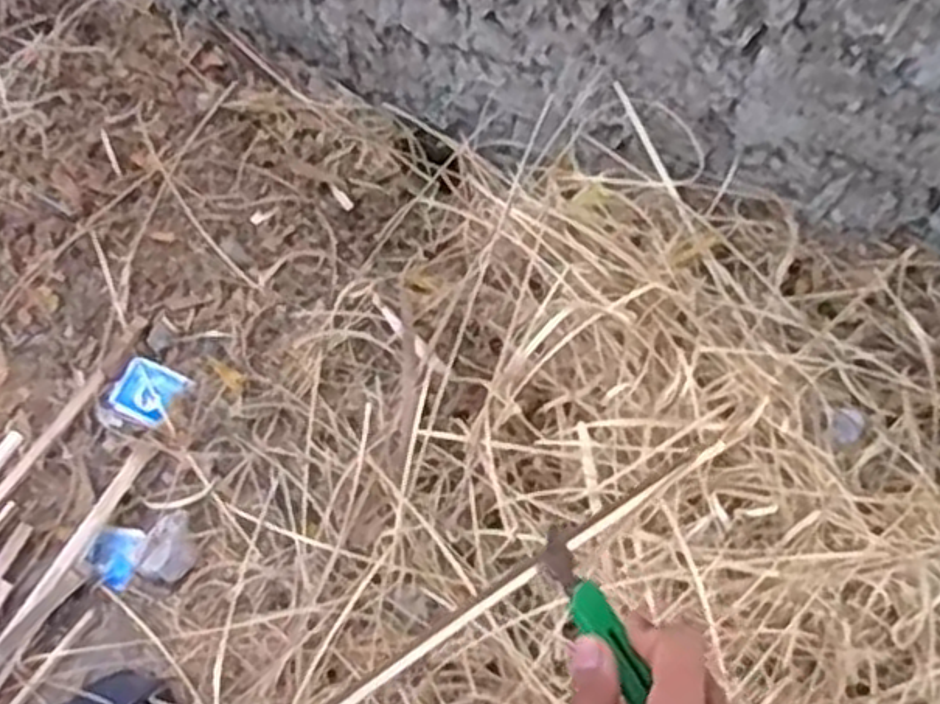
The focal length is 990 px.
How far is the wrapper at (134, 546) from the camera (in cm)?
91.3
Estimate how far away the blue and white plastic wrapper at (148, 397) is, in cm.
97.2
